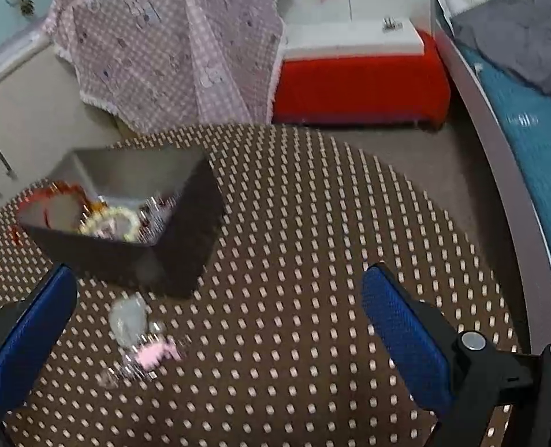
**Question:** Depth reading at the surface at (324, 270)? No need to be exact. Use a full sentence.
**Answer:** Along the camera's viewing axis, the surface at (324, 270) is 25 centimeters out.

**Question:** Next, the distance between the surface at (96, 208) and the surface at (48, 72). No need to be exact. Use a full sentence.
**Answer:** From the surface at (96, 208) to the surface at (48, 72) it is 81 centimeters.

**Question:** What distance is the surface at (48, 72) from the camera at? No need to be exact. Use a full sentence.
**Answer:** The z-distance from the camera to the surface at (48, 72) is 82 centimeters.

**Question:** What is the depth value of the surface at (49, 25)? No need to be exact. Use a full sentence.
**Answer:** The depth of the surface at (49, 25) is 77 centimeters.

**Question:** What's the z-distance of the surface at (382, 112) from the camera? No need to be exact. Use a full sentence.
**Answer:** Relative to the camera, the surface at (382, 112) sits at a depth of 134 centimeters.

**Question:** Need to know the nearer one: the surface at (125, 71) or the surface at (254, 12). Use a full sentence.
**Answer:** Comparing the surface at (125, 71) with the surface at (254, 12), the nearer to the camera is the surface at (125, 71).

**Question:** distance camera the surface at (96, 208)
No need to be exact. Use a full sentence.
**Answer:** The picture puts the surface at (96, 208) at a depth of 31 centimeters.

